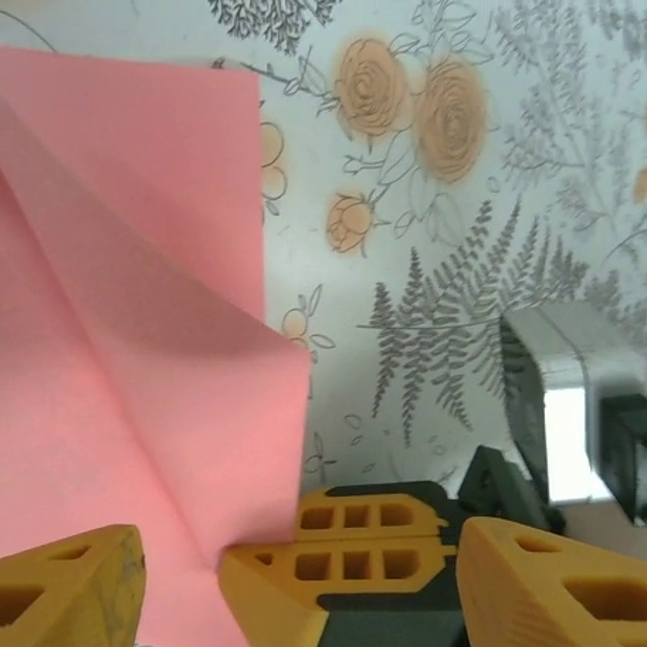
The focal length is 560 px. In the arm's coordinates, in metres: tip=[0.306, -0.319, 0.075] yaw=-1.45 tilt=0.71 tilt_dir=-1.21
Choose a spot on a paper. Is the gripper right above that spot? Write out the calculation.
Paper: at (63, 368)
Spot straight below the gripper: (152, 437)
Offset right in the picture ≈ -0.016 m
Offset up in the picture ≈ 0.019 m
Picture right, in the arm's axes = (cos(yaw), sin(yaw)) = (cos(-1.45), sin(-1.45)) = (0.121, -0.993)
Picture up, in the arm's axes = (-sin(yaw), cos(yaw)) = (0.993, 0.121)
Move = offset right × picture right + offset up × picture up = -0.016 × (0.121, -0.993) + 0.019 × (0.993, 0.121) = (0.017, 0.018) m
Target = tip + move = (0.306, -0.319) + (0.017, 0.018) = (0.323, -0.301) m
Length of the move = √(0.017² + 0.018²) = 0.025 m
Lined up (within 0.02 m)? 0.025 ≥ 0.02, so no
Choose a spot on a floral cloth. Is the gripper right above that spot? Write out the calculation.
Floral cloth: at (476, 159)
Spot straight below the gripper: (152, 437)
Offset right in the picture ≈ 0.139 m
Offset up in the picture ≈ 0.064 m
Picture right, in the arm's axes = (cos(yaw), sin(yaw)) = (cos(-1.45), sin(-1.45)) = (0.121, -0.993)
Picture up, in the arm's axes = (-sin(yaw), cos(yaw)) = (0.993, 0.121)
Move = offset right × picture right + offset up × picture up = 0.139 × (0.121, -0.993) + 0.064 × (0.993, 0.121) = (0.080, -0.130) m
Target = tip + move = (0.306, -0.319) + (0.080, -0.130) = (0.386, -0.449) m
Length of the move = √(0.080² + (-0.130)²) = 0.153 m
Lined up (within 0.02 m)? 0.153 ≥ 0.02, so no
